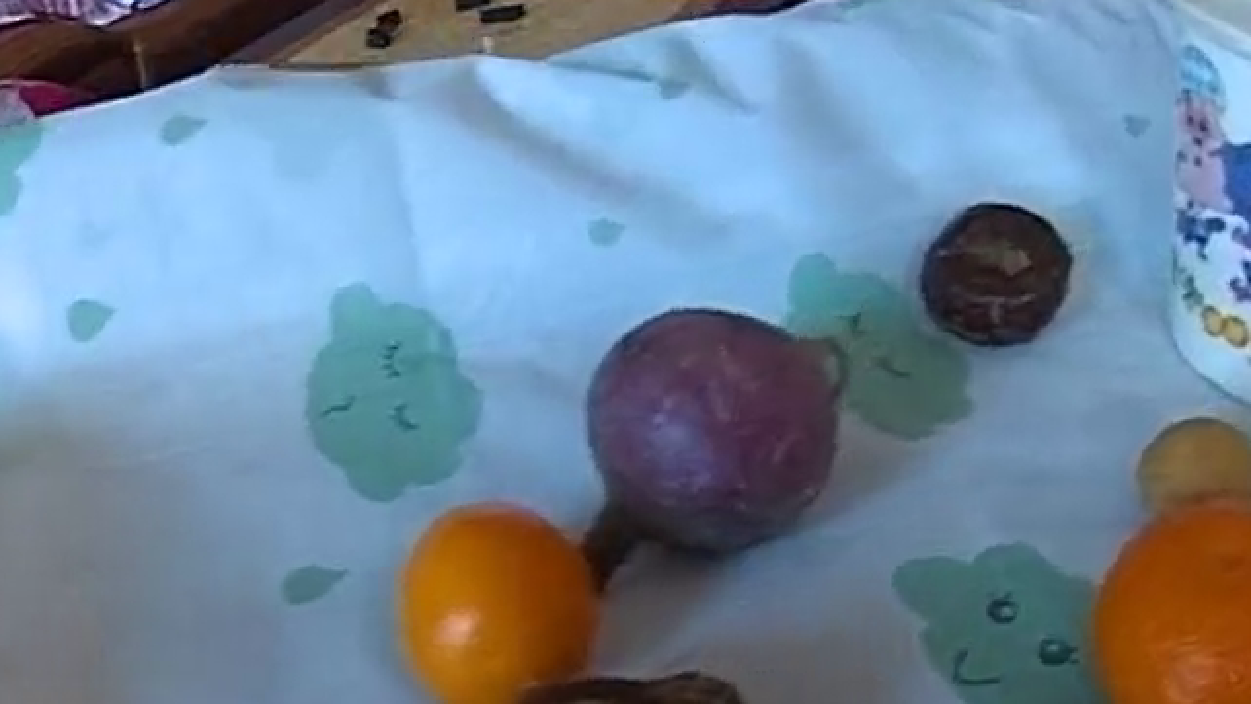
Suppose the image is mirrored across its horizontal midline. Is the small orange fruit at 1218,611 then right or left of centre?
right

Which wording, farther from or closer to, turns 'the dark brown round fruit at 1002,268 is ___ the lens than the small orange fruit at 1218,611' into an incorrect statement?
closer to

If you crop this photo from the top edge downward, is the small orange fruit at 1218,611 the last of the two to be cut away, compared with the dark brown round fruit at 1002,268?
yes

From the camera's own point of view, is the small orange fruit at 1218,611 toward its right or left?
right

If the dark brown round fruit at 1002,268 were pushed to the right in the image, would it end up nearer the photo's centre?
no

Which of the small orange fruit at 1218,611 or the dark brown round fruit at 1002,268 would a ball rolled straight from the camera at constant speed take longer to hit, if aimed at each in turn?
the dark brown round fruit

